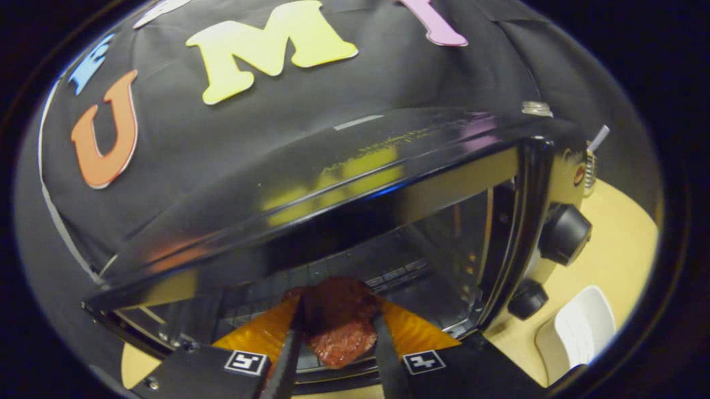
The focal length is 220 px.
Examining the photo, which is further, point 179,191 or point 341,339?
point 179,191

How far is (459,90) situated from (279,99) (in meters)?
0.444

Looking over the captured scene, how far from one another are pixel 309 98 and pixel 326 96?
0.035 m

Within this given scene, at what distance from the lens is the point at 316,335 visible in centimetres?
10.5

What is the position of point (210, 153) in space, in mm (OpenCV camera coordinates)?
(-292, -116, 364)

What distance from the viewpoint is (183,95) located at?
302 millimetres

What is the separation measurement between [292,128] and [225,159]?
6.07 inches

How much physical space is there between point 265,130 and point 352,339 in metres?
0.430

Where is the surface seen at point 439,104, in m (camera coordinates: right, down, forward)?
(0.212, -0.267, 0.459)

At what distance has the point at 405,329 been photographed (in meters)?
0.093

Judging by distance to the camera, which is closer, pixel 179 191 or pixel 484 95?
pixel 179 191

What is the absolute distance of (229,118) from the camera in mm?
364

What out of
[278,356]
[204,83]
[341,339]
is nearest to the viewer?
[278,356]

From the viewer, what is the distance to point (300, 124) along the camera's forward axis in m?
0.411

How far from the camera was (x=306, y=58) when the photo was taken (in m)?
0.367

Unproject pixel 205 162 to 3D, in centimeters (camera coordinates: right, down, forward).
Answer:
(-30.6, -9.5, 36.7)

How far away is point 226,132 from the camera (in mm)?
367

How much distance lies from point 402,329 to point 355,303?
0.122 feet

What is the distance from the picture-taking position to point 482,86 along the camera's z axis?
46.0 cm

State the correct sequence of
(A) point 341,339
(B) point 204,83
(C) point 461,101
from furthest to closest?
(C) point 461,101 → (B) point 204,83 → (A) point 341,339

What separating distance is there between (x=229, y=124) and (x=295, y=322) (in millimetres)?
432

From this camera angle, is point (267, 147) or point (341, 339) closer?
point (341, 339)

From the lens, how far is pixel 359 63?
1.289ft
